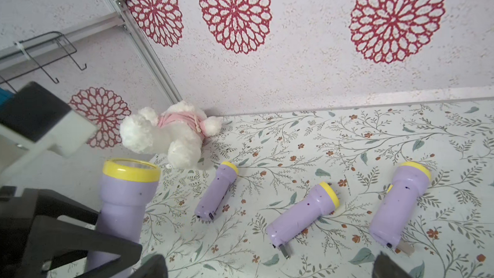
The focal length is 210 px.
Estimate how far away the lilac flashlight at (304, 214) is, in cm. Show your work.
Real size ≈ 12.1 cm
Opposite edges: (274, 246), (331, 187)
Size in the image = sqrt((331 - 274)^2 + (246 - 187)^2) = 82 px
Distance = focal length * real size / size in the image = 210 * 12.1 / 82 = 31.0 cm
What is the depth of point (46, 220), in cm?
12.9
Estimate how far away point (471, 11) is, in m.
0.386
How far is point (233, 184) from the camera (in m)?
0.480
